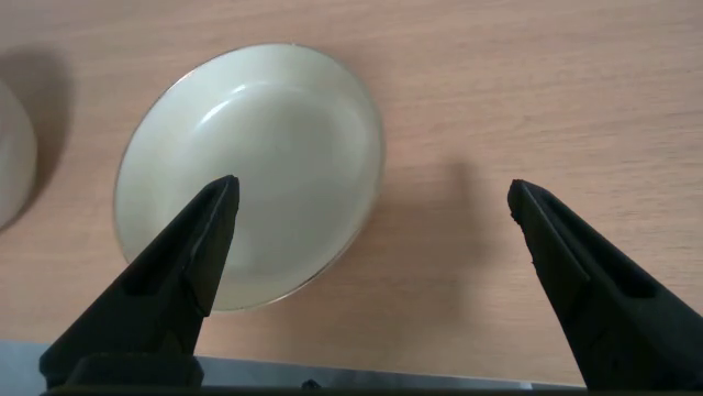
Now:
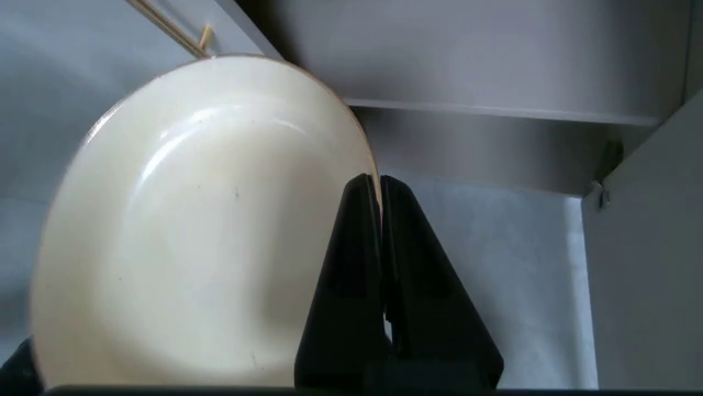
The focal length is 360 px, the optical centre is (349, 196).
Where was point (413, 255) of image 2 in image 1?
on the gripper
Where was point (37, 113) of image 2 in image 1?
out of view
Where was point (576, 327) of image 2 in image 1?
out of view
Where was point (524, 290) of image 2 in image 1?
out of view
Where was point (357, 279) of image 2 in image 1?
on the gripper
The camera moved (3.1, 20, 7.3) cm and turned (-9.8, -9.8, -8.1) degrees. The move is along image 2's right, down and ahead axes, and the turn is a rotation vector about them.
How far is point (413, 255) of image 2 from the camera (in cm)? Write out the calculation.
In image 1: it moves with the camera, so can't triangulate
Depth ≈ 8.5 cm
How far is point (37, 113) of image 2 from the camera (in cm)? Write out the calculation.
In image 1: out of view, so can't triangulate
Depth ≈ 52.9 cm
